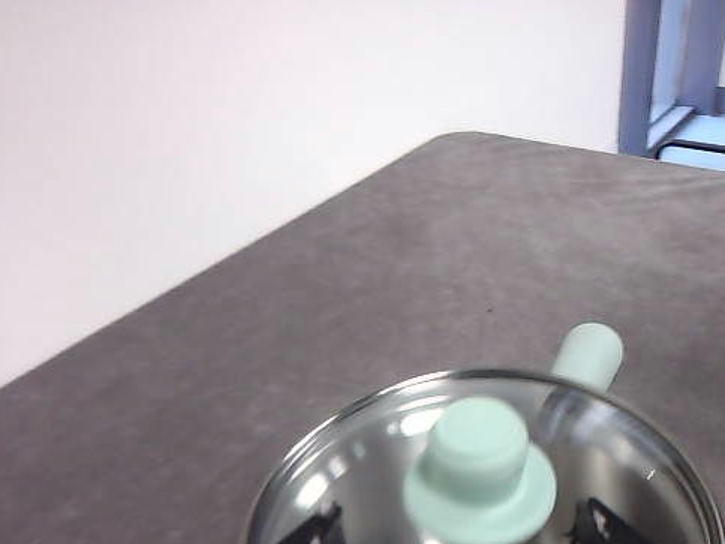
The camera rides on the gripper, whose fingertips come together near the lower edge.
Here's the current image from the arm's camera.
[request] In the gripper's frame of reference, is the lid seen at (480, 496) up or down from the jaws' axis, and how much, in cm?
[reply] down 4.1 centimeters
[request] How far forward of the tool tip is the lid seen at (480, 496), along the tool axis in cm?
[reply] 7.5 centimeters
